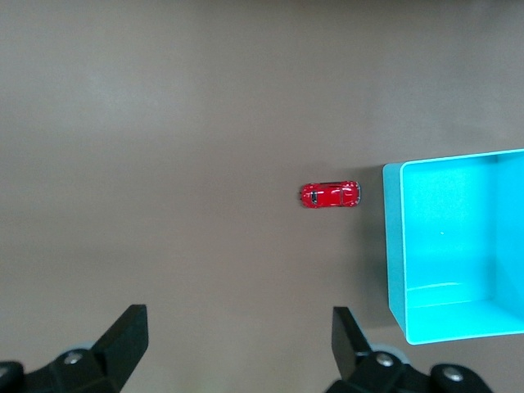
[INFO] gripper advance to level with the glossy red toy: 42.3 cm
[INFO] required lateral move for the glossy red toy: right
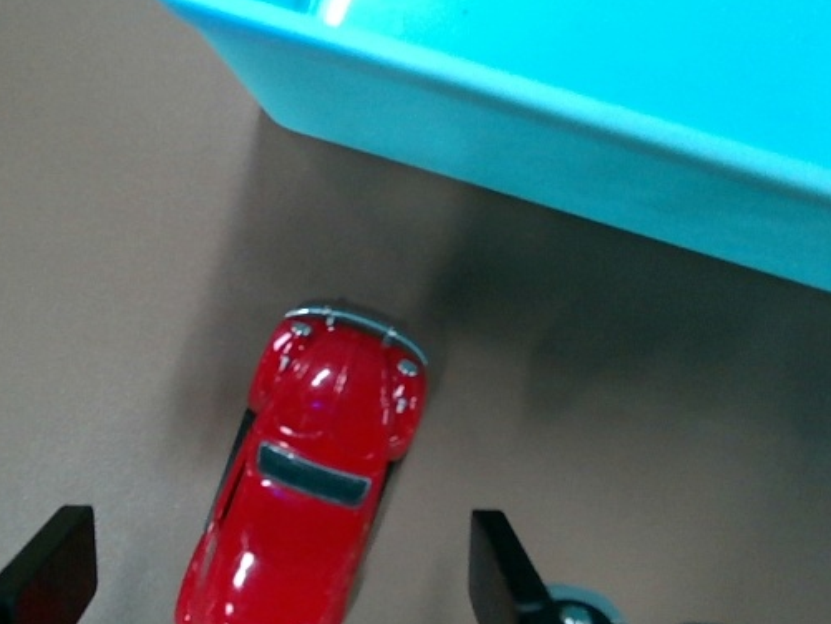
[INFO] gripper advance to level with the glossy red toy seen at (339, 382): 1.8 cm
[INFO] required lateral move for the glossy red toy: right
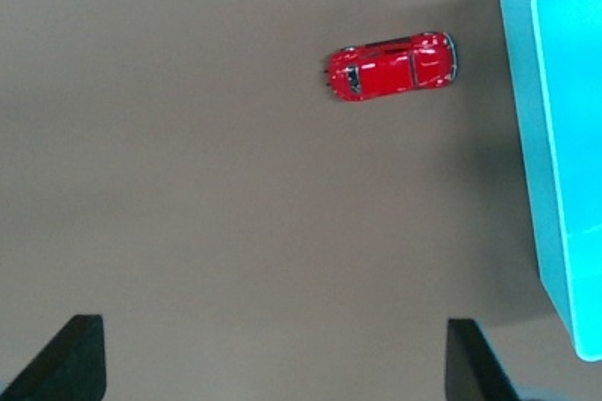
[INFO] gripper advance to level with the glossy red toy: 34.0 cm
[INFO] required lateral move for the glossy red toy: right
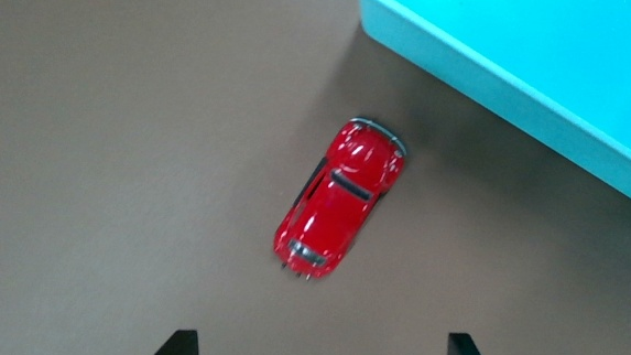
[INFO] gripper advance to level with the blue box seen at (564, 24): 14.4 cm
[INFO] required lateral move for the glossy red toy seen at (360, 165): right
